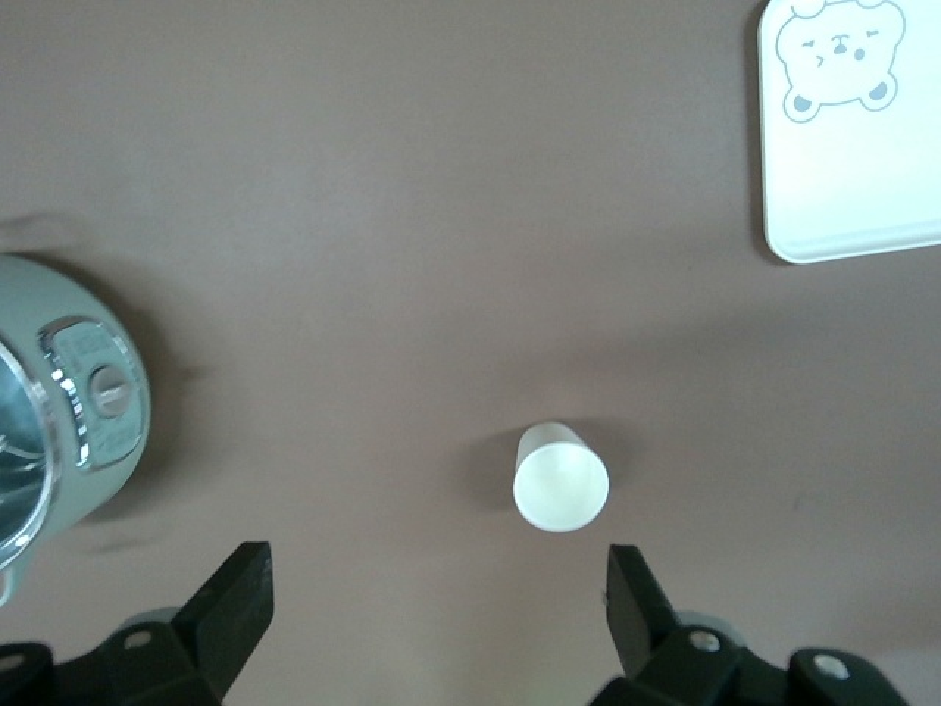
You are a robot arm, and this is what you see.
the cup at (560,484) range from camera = 46.1 centimeters
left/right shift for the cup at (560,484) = Right by 7.9 centimeters
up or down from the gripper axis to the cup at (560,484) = Down
